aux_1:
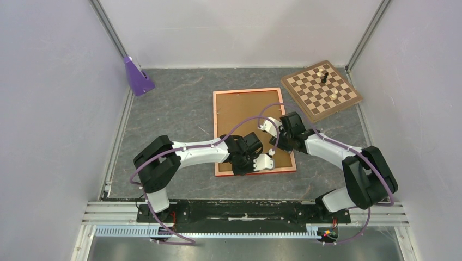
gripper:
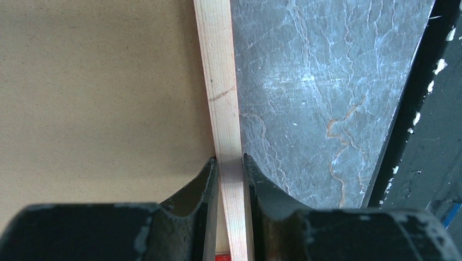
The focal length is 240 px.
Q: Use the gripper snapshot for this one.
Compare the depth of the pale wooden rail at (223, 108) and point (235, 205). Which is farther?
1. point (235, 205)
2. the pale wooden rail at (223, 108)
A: 1. point (235, 205)
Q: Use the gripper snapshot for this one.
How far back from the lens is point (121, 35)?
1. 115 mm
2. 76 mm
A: 1. 115 mm
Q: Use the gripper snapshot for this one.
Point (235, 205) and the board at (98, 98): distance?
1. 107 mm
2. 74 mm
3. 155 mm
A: 1. 107 mm
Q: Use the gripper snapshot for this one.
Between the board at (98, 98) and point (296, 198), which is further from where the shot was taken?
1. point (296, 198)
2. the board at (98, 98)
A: 1. point (296, 198)
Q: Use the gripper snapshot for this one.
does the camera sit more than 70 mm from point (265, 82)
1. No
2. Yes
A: 2. Yes
